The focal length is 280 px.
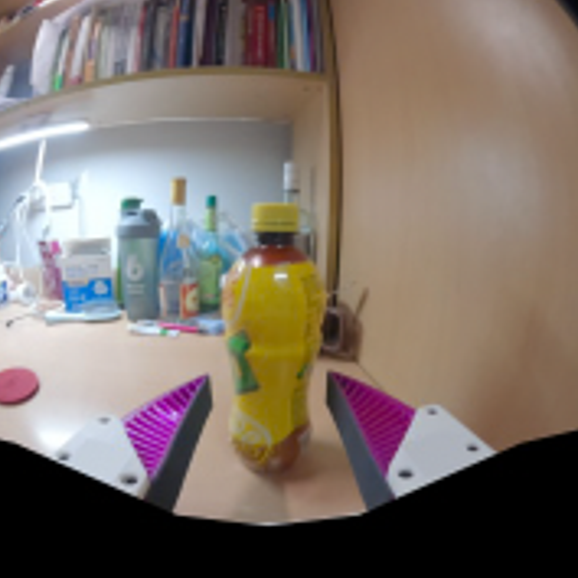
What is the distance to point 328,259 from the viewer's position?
0.491 meters

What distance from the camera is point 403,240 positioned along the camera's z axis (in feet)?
1.003

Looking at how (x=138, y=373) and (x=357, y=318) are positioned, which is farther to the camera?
(x=357, y=318)

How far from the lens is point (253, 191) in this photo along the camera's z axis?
802mm

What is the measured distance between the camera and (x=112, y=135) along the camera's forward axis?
65.1 cm

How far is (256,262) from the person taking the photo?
0.555 ft

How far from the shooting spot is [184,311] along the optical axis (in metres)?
0.513

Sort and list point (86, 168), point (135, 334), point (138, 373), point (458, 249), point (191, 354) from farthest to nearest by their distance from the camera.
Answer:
point (86, 168), point (135, 334), point (191, 354), point (138, 373), point (458, 249)

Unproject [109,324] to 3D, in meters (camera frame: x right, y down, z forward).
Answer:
(-0.348, 0.077, 0.476)

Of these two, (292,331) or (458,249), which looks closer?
(292,331)

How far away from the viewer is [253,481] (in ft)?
0.623

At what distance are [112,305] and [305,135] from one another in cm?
55.6

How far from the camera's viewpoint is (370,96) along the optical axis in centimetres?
32.4

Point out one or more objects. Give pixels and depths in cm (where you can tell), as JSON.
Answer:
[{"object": "bottle", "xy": [272, 347], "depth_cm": 16.8}, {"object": "small red lid-like disc", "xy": [14, 386]}]

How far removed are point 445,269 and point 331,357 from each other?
9.58 inches

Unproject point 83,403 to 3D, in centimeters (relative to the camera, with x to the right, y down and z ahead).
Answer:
(-22.9, 13.7, 24.0)

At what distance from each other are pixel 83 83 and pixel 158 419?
557 millimetres

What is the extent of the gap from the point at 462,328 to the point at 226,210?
72.0cm
